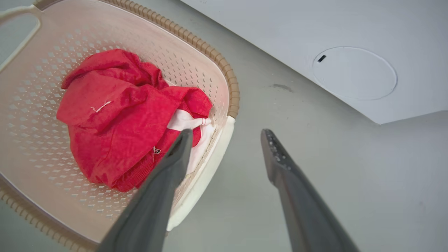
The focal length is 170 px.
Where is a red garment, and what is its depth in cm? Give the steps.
Location: (120, 103)
Edge pixels: (75, 159), (160, 73)
Apparent span = sqrt((160 - 75)**2 + (159 - 73)**2) = 121 px
Real span ~ 20.1 cm
Depth = focal length * real span / apparent span = 170 * 20.1 / 121 = 28.2 cm
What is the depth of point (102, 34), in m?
0.294
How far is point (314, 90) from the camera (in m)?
0.367
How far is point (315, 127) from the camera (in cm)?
35.0
